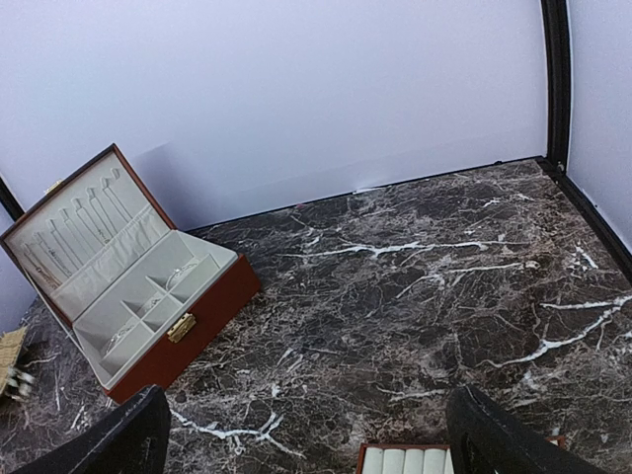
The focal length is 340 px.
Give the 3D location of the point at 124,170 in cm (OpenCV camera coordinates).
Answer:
(-28.6, -10.5, 47.3)

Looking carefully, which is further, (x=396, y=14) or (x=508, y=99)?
(x=508, y=99)

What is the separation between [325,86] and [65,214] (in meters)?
0.430

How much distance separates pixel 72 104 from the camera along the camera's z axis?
1.639 feet

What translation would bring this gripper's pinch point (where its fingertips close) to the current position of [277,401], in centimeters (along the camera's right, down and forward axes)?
(-2.8, 10.5, 20.6)

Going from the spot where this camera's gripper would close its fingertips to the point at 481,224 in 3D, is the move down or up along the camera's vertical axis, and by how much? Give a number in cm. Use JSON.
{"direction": "up", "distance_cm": 6.8}

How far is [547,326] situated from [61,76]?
809 millimetres

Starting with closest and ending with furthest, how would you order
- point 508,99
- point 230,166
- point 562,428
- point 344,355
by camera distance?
point 562,428, point 344,355, point 508,99, point 230,166

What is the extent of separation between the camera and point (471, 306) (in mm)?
309

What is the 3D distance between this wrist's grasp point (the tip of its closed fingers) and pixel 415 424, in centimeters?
20.0

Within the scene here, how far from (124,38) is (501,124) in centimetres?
62.4

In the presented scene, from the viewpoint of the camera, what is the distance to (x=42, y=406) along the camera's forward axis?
0.370 metres

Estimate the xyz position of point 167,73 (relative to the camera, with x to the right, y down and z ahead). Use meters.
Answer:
(-0.223, -0.261, 0.466)

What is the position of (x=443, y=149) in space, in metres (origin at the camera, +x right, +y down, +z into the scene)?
(0.222, -0.143, 0.507)

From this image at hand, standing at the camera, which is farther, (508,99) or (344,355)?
(508,99)

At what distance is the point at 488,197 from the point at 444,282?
0.166m

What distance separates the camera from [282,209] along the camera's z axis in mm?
570

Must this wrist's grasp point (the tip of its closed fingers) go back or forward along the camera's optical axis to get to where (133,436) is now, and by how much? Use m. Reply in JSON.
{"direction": "back", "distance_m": 0.022}

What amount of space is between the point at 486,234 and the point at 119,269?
51.4 centimetres

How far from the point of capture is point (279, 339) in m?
0.360

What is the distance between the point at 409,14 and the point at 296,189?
1.113ft

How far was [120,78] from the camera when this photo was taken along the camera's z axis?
471 millimetres

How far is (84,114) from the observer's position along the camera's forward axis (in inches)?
20.16

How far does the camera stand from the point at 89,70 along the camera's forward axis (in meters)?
0.460

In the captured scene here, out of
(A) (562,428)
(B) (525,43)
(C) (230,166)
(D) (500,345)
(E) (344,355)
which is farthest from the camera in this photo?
(C) (230,166)

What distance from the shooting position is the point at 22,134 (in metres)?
0.541

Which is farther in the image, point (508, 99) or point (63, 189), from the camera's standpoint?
point (508, 99)
